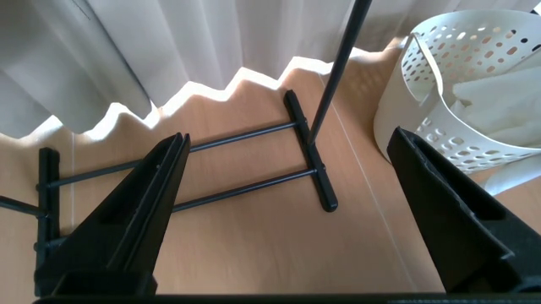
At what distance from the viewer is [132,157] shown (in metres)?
0.862

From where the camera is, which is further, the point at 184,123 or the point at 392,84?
the point at 184,123

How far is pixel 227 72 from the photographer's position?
88.4 centimetres

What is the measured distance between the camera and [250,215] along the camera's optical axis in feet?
2.565

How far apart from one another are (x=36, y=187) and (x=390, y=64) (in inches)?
48.48

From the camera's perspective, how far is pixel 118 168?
0.831 m

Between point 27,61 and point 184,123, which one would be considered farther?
point 184,123

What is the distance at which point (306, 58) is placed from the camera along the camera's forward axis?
98.6 cm

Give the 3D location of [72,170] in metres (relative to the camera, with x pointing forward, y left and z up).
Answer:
(0.845, 0.608, -0.059)

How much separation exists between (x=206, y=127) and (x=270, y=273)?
0.484m

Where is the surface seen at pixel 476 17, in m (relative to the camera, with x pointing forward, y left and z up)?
(0.701, -0.528, 0.342)

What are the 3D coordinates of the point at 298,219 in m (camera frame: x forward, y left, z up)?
(0.778, -0.083, -0.193)

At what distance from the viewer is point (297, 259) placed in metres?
0.732

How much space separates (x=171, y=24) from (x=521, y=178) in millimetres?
898

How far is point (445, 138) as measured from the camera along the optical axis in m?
0.590

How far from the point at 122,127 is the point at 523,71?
115.2 centimetres

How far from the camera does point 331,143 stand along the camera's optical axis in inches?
34.90

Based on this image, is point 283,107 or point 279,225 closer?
point 279,225

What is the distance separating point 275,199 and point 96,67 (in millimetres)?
585

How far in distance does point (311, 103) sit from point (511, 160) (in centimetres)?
55.3

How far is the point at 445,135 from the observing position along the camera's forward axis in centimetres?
58.1
